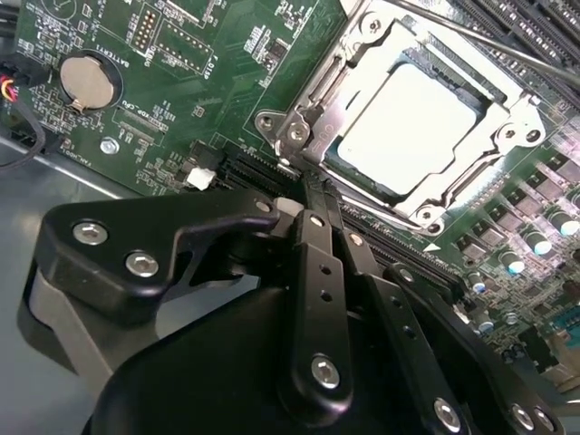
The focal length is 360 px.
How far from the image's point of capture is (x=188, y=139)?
153 millimetres

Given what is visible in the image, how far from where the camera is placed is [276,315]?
0.080 meters

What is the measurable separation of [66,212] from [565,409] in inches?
9.46

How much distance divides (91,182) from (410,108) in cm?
13.9

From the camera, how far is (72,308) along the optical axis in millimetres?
66

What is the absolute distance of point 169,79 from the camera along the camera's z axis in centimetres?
14.0

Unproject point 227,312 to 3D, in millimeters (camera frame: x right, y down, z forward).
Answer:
(-13, 20, 75)

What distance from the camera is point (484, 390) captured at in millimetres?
83

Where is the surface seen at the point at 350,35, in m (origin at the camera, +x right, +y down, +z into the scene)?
(0.022, -0.062, 0.124)

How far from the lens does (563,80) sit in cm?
13.3

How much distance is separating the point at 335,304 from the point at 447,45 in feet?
0.340

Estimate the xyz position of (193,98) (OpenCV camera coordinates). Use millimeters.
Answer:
(-38, -47, 144)

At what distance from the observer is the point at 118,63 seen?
13.8 cm

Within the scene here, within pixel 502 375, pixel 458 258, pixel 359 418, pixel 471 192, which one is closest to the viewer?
pixel 359 418

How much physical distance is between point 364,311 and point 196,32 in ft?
0.370

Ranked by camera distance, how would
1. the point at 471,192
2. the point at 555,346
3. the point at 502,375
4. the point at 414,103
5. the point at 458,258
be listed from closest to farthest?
1. the point at 502,375
2. the point at 414,103
3. the point at 471,192
4. the point at 458,258
5. the point at 555,346

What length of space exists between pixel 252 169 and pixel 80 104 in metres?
0.072

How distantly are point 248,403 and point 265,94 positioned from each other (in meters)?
0.114

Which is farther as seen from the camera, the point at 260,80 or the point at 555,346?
the point at 555,346

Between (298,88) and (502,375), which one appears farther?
(298,88)

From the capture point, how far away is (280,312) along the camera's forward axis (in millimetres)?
81

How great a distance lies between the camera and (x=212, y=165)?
14.1 centimetres
